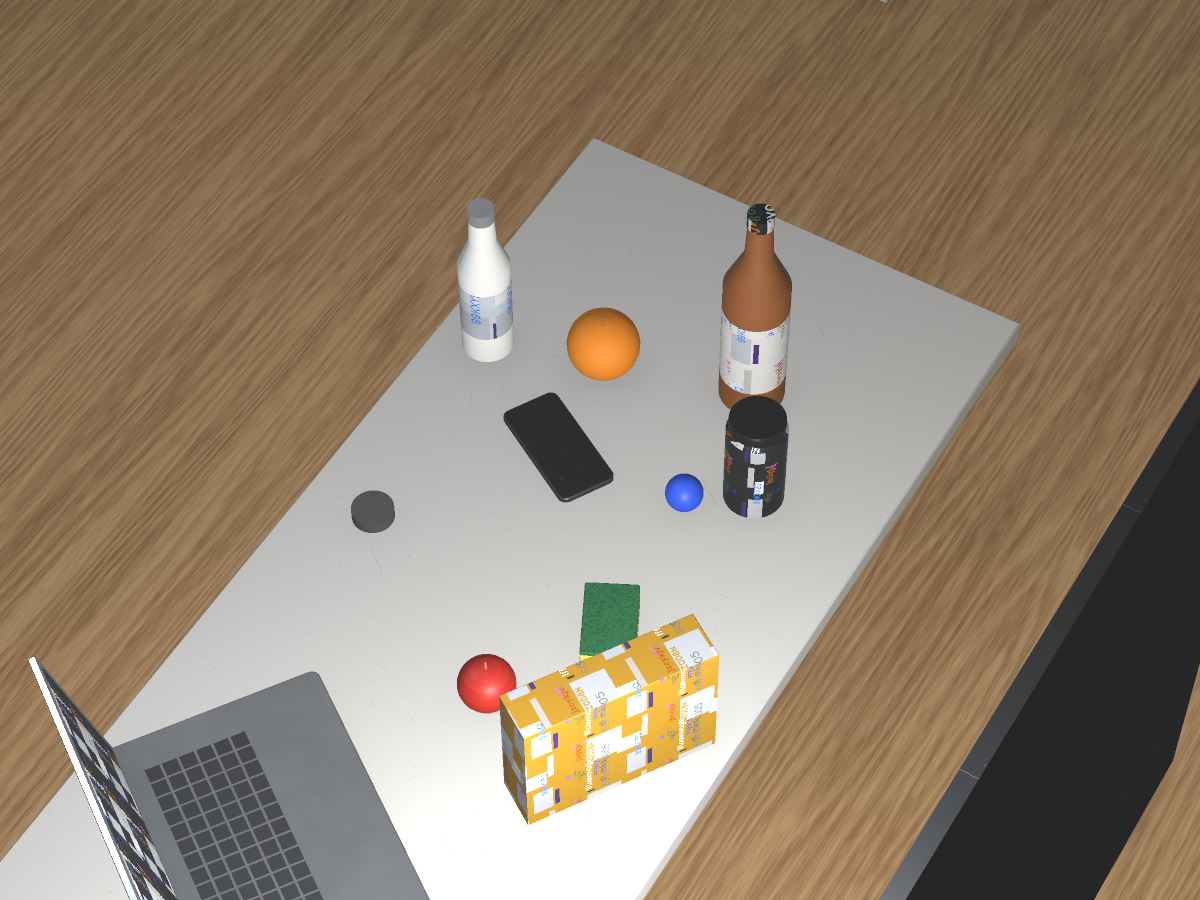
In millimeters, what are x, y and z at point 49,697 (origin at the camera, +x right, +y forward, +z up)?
(-537, 2950, -241)

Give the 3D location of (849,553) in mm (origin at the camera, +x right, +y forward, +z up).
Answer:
(274, 3316, -113)

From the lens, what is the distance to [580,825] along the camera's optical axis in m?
3.110

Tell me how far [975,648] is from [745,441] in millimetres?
983

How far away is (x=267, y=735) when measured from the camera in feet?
10.379

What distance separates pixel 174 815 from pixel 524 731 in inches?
15.56

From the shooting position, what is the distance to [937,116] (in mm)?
4713

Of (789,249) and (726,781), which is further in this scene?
(726,781)

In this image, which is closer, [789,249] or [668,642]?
[668,642]

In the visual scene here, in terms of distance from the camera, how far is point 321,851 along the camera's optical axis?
307.9cm

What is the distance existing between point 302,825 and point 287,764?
0.076 m

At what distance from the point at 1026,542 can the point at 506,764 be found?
1.331 metres

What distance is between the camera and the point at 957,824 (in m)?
2.726

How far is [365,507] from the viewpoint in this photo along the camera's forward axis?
131.45 inches

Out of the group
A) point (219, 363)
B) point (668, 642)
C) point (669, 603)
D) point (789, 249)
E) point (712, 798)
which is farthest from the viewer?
point (219, 363)

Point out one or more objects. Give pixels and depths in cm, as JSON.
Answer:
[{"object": "box", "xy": [609, 718], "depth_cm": 302.5}, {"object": "bottle", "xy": [485, 288], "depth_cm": 337.9}]

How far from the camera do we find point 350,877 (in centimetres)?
306.1

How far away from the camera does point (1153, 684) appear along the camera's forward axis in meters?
3.508
